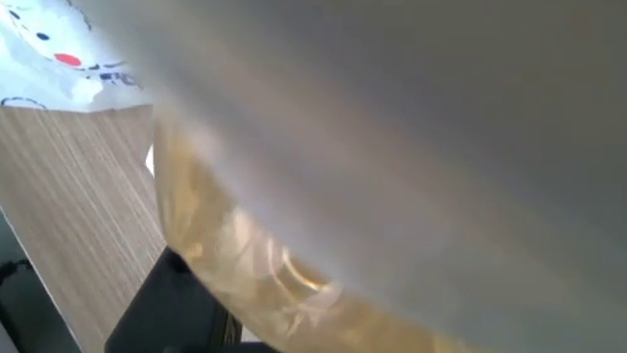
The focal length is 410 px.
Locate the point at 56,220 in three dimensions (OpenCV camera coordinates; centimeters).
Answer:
(-19.2, 3.3, 30.8)

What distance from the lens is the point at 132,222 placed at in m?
0.330

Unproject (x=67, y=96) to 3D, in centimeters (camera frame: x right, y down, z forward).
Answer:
(-19.1, -6.2, 31.9)

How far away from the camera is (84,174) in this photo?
33.2 cm

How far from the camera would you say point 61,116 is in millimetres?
342

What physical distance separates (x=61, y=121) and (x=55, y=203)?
73 mm

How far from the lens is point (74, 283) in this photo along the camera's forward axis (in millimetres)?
294

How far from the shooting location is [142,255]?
32.3cm

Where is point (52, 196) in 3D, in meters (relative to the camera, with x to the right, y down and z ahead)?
(-0.199, 0.015, 0.314)

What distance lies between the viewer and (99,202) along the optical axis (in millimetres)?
327

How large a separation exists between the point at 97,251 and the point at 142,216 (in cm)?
4.1

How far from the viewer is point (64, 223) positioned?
309 mm

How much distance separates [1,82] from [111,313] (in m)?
0.189

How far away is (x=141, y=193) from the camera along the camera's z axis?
0.343m

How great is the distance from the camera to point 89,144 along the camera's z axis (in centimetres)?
34.2
